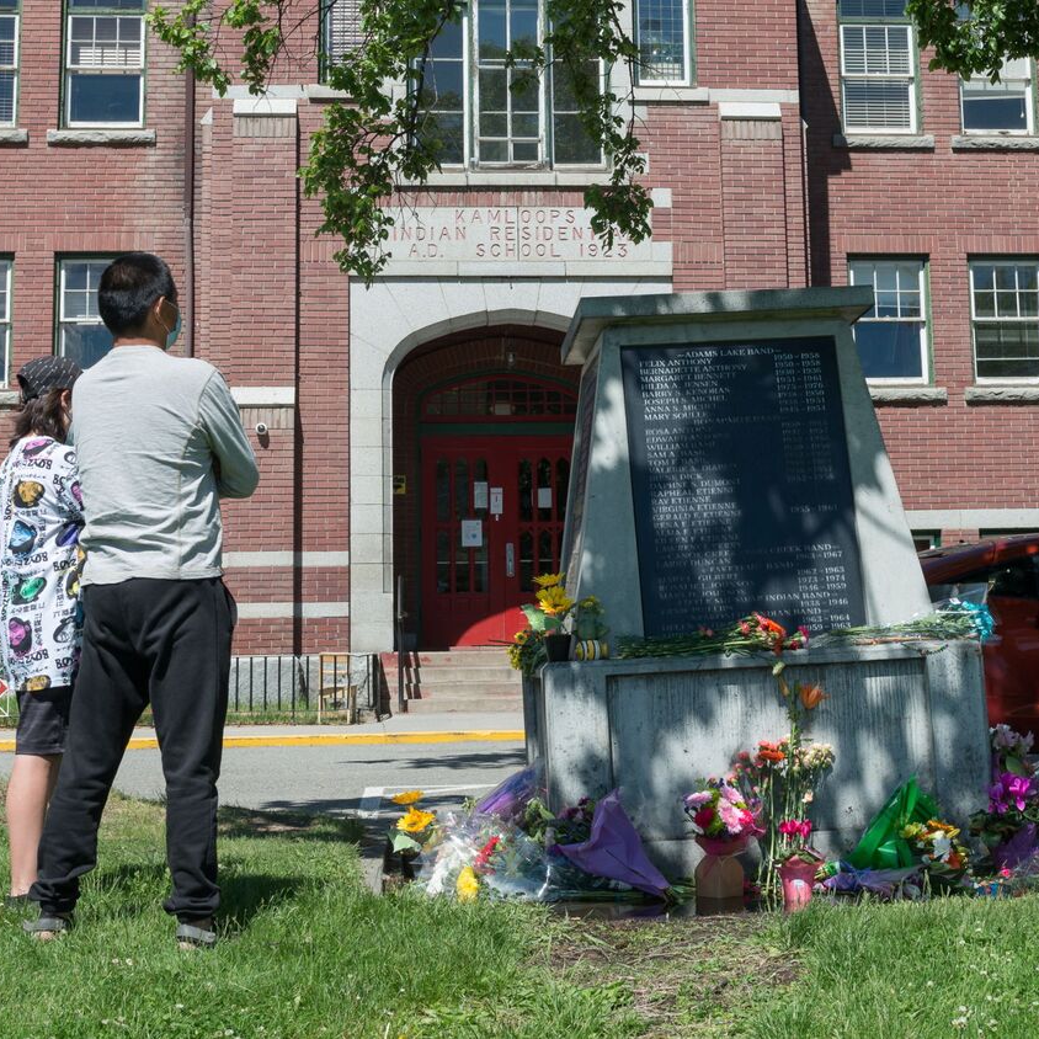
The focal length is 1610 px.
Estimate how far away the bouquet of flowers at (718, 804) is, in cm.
570.7
